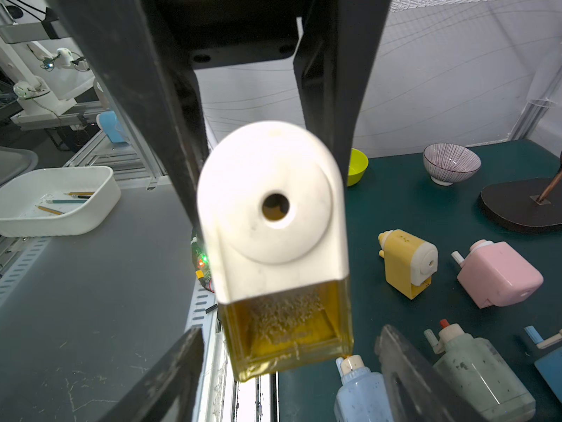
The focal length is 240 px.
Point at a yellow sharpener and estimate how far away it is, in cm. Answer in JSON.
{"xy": [409, 254], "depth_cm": 33.4}
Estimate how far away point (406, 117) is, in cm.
59.9
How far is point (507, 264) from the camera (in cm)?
33.0
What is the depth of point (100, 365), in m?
0.328
